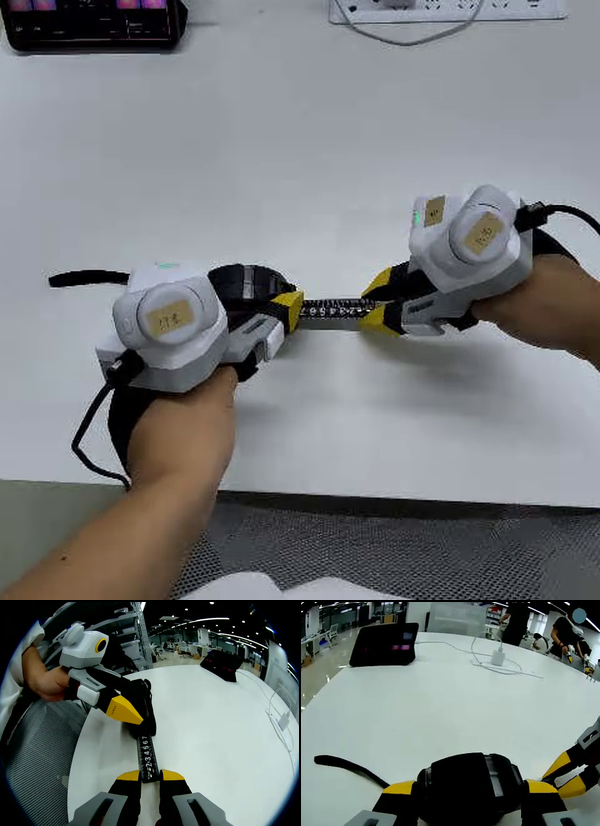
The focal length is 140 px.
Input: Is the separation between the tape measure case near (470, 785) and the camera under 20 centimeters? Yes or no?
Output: yes
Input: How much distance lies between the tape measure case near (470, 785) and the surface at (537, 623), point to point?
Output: 692.4 centimeters
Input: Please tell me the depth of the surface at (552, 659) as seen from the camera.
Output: 92.7 centimeters
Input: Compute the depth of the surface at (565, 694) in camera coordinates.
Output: 39.5 centimeters
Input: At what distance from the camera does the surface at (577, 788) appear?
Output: 9.5 centimeters
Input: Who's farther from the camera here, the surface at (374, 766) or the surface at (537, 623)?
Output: the surface at (537, 623)
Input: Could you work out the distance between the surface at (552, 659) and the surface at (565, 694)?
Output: 79.4 centimeters
